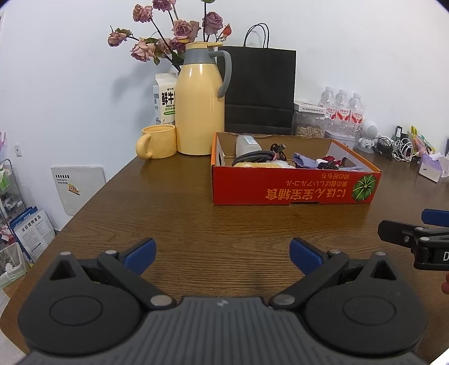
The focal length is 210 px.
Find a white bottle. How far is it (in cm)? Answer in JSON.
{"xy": [247, 143], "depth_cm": 45.1}
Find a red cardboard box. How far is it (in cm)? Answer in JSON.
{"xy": [292, 191], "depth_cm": 33.4}
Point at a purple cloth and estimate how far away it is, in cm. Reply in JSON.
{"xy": [304, 161], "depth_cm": 38.6}
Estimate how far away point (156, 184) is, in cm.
41.6
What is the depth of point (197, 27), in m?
0.456
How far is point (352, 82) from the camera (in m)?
0.640
